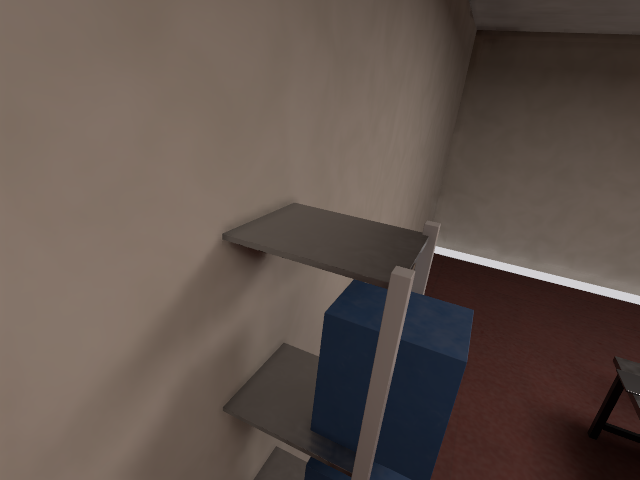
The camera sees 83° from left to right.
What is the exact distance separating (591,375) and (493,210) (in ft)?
10.83

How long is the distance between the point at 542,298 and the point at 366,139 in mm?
4935

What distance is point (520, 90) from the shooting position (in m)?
5.88

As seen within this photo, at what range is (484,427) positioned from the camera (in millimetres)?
3196

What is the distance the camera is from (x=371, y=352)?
108.1 centimetres

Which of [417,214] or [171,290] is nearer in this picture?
[171,290]

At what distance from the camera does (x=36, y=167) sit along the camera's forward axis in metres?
0.60

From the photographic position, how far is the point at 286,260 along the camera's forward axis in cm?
154.2

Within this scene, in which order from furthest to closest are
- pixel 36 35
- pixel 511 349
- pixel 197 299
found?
pixel 511 349, pixel 197 299, pixel 36 35

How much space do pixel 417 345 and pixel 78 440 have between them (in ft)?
2.79

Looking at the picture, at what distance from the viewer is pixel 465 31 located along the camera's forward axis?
4.75 m

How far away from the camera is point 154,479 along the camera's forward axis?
1.09 metres

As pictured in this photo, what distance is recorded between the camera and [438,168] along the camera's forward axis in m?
5.76

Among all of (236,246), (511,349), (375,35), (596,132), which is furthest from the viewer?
(596,132)

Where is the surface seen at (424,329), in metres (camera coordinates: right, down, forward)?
(0.312, 0.268, 1.079)

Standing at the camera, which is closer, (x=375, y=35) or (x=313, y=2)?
(x=313, y=2)

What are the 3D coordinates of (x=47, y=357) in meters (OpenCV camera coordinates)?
(-0.523, 0.226, 0.693)

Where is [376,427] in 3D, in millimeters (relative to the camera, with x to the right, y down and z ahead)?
(161, 535, 1030)

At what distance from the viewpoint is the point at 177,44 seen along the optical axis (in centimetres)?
78.6

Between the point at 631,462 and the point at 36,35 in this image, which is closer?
the point at 36,35

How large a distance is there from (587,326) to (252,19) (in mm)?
5816

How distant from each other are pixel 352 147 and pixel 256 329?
1076mm

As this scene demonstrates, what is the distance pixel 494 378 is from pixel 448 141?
12.813 feet
